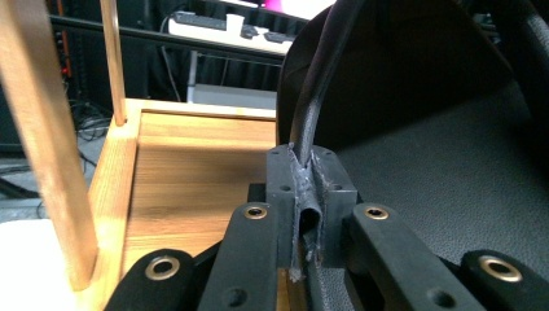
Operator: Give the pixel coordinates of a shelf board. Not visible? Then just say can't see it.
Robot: <194, 161>
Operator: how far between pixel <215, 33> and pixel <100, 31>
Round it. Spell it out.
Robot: Forty-eight centimetres
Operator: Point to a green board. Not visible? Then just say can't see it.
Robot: can't see it
